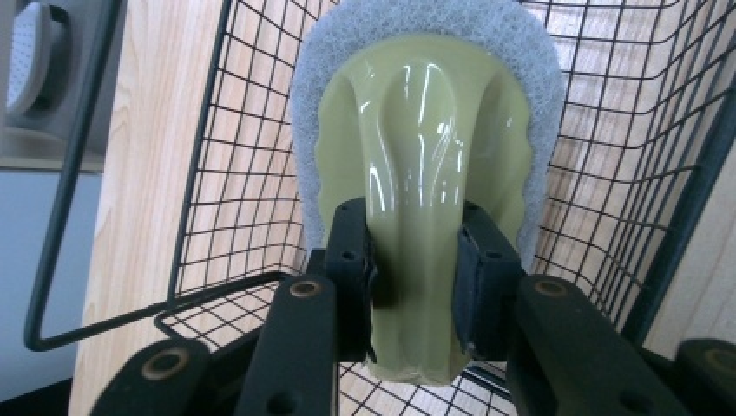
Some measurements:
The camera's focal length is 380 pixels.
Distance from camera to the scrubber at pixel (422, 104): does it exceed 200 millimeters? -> no
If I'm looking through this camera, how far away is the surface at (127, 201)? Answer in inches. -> Somewhere near 11.4 inches.
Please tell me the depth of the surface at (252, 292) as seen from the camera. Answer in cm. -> Depth: 23.1 centimeters.
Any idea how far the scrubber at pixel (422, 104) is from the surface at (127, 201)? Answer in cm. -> That's roughly 28.8 centimeters.
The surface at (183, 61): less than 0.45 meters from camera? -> yes
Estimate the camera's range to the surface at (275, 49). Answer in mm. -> 218 millimeters, roughly.
